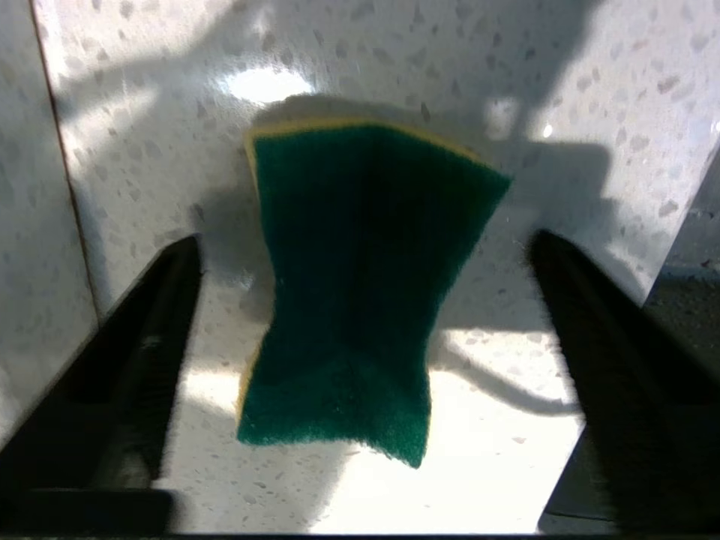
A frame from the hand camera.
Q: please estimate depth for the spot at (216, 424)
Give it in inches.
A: 6.5 inches
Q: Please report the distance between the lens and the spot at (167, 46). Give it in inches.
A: 4.5 inches
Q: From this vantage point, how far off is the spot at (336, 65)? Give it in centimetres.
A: 11.8 centimetres
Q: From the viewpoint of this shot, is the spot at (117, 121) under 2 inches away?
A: No
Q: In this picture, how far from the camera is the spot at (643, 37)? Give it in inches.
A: 4.6 inches
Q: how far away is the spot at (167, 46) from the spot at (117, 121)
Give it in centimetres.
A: 2.3 centimetres
